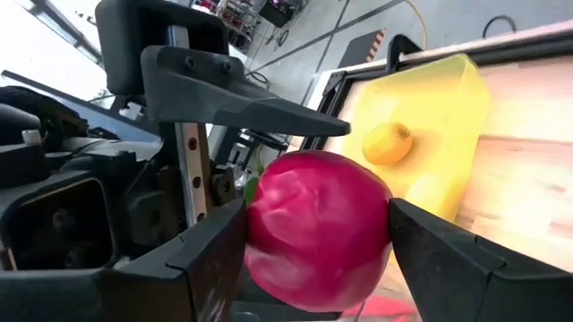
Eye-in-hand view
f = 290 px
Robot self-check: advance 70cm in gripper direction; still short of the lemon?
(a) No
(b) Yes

(a)

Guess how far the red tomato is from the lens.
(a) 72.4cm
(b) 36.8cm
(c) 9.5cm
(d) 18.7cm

(c)

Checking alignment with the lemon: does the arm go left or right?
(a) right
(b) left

(a)

